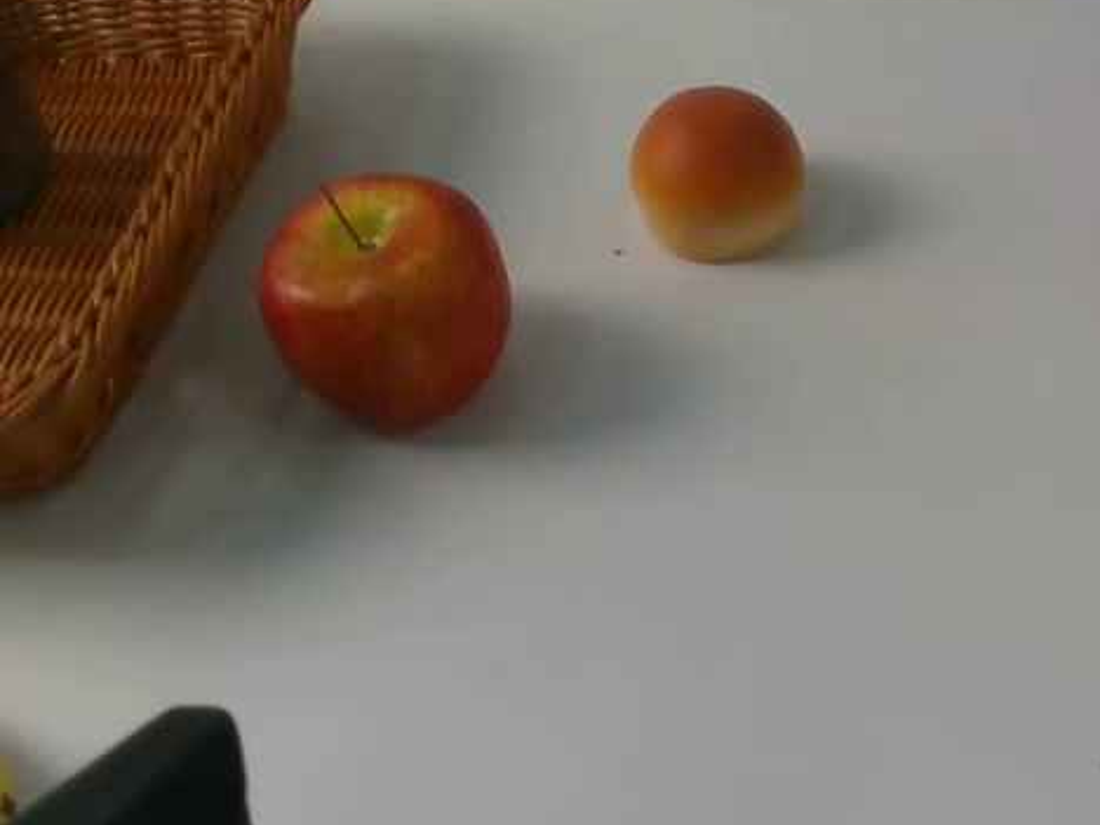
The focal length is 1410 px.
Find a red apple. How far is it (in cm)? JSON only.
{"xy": [388, 299], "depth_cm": 44.5}
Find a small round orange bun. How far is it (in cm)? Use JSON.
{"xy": [720, 172], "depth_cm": 51.6}
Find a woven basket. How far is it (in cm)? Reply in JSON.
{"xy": [144, 144], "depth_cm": 58.7}
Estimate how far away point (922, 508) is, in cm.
45.7
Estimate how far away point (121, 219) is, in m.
0.56
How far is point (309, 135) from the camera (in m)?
0.61
